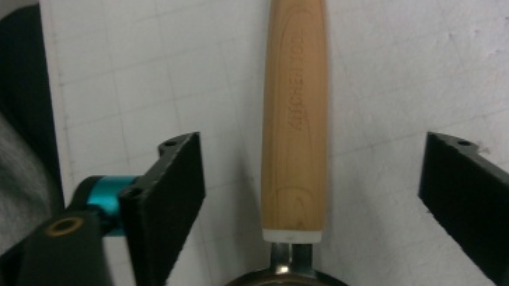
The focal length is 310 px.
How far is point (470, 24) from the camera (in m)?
0.127
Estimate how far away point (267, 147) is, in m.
0.102
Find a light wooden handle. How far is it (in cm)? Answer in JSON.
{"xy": [296, 91], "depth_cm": 10.4}
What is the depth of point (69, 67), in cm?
12.9
